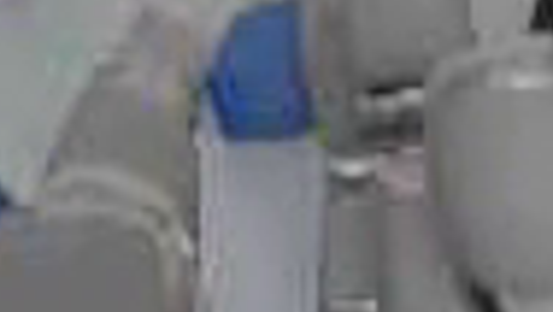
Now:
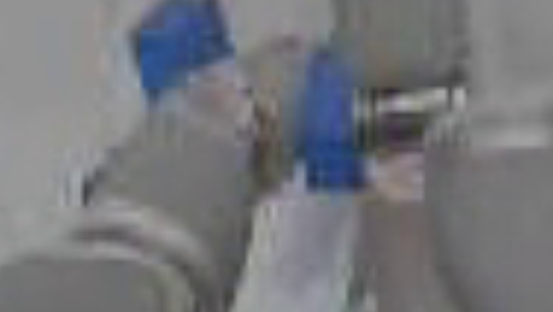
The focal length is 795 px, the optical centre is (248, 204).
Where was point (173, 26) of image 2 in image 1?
out of view
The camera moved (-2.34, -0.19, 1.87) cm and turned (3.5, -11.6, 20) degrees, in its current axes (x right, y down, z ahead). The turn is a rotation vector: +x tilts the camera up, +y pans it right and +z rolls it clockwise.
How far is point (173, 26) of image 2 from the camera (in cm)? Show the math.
Match in image 1: out of view, so can't triangulate
Depth by eye ≈ 15.7 cm
